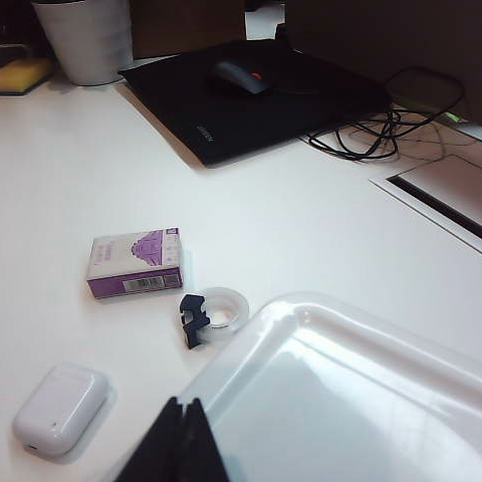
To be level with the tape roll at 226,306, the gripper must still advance 20.4 cm.
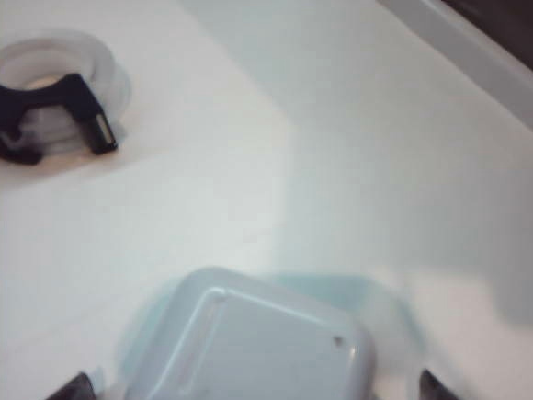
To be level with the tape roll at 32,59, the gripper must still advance 9.0 cm.
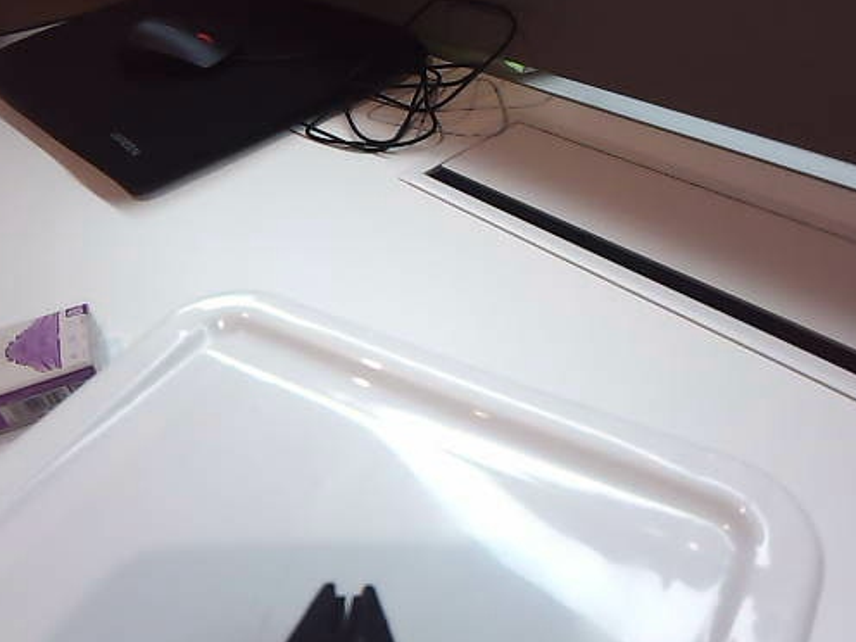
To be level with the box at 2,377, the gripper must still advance 23.2 cm.
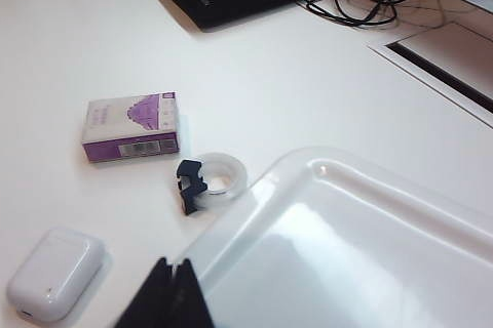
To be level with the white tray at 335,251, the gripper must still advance 14.0 cm.
